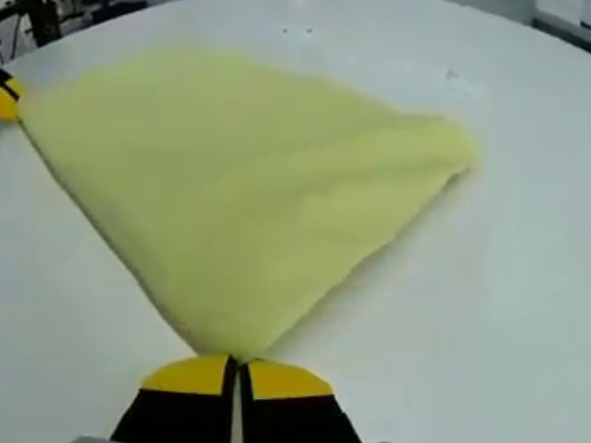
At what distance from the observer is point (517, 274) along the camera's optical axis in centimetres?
15.3

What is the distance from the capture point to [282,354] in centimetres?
13.0

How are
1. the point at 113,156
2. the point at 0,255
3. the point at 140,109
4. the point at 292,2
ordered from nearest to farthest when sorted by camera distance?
the point at 0,255 < the point at 113,156 < the point at 140,109 < the point at 292,2

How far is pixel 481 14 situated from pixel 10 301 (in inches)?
36.96

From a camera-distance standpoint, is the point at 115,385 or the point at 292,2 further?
the point at 292,2

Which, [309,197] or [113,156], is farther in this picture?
[113,156]

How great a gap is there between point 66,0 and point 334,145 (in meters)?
5.072

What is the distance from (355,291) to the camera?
0.494ft

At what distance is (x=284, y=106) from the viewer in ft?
0.804

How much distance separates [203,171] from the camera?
188mm

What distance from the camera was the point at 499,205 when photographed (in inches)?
7.41

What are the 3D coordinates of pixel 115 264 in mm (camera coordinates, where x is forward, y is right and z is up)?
(151, -84, -21)

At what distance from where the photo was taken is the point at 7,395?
97mm

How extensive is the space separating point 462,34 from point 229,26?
0.377 meters

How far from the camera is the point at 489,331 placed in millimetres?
133

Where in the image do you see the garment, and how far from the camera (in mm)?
(244, 177), 182 mm

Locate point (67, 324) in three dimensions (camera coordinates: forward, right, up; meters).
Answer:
(0.125, -0.095, -0.047)

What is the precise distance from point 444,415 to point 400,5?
739 millimetres
